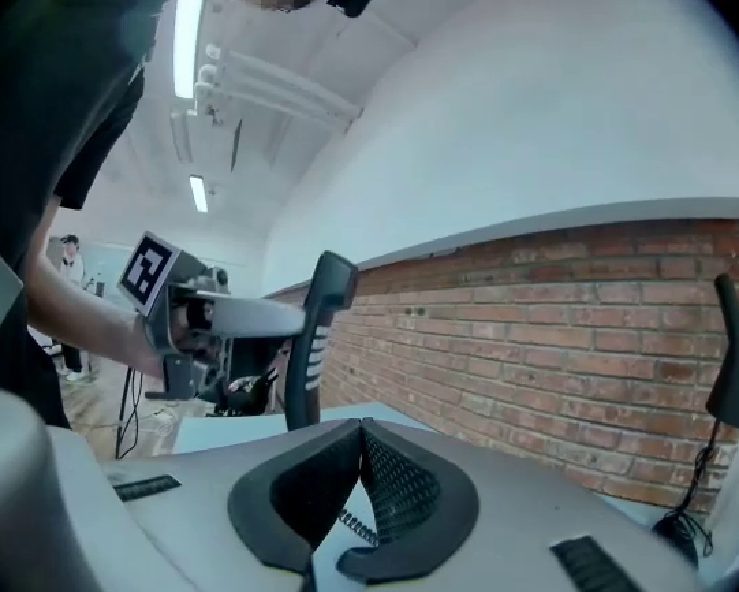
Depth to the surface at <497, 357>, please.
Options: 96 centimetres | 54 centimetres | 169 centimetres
54 centimetres
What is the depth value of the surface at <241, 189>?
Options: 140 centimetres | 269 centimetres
269 centimetres
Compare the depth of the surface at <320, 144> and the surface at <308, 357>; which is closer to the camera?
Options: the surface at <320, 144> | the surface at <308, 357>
the surface at <308, 357>
